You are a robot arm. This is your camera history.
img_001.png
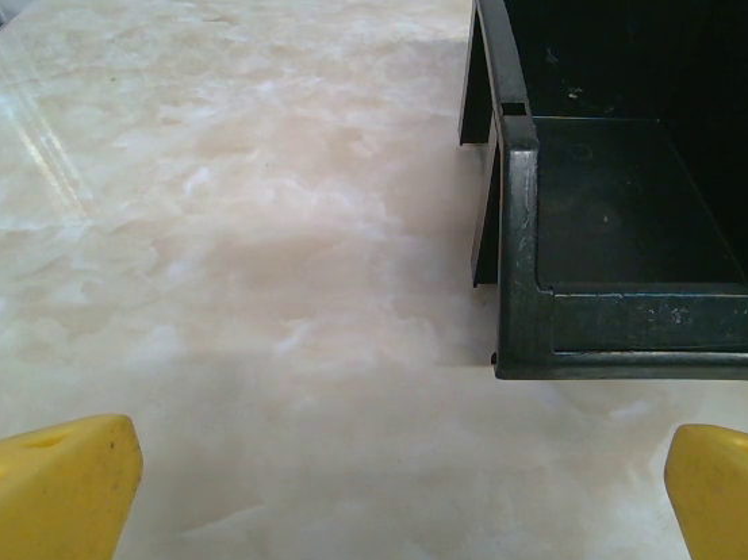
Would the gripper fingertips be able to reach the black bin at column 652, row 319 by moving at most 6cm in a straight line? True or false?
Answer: false
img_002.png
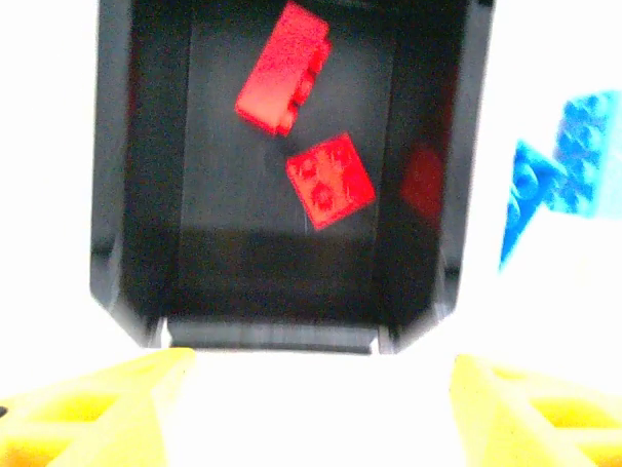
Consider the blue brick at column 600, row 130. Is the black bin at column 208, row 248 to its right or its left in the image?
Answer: left
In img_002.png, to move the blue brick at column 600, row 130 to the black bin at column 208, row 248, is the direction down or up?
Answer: down
